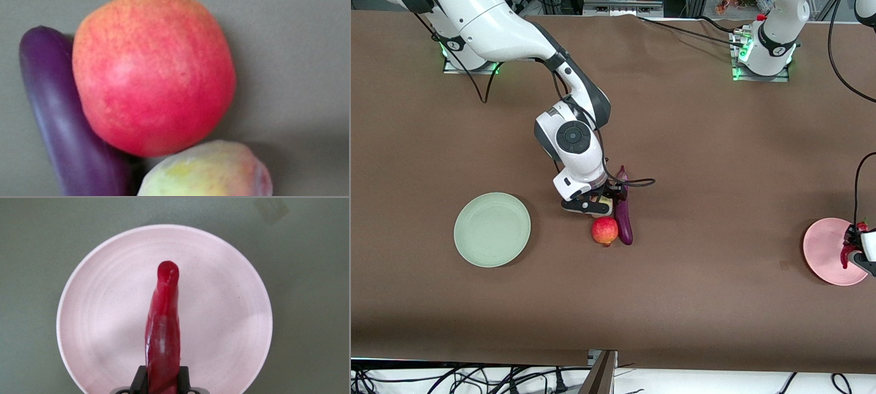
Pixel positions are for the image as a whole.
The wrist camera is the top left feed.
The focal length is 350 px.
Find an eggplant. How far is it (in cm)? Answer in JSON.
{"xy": [89, 186], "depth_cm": 17.6}
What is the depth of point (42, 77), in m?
0.173
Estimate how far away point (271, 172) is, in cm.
20.5
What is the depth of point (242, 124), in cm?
20.5
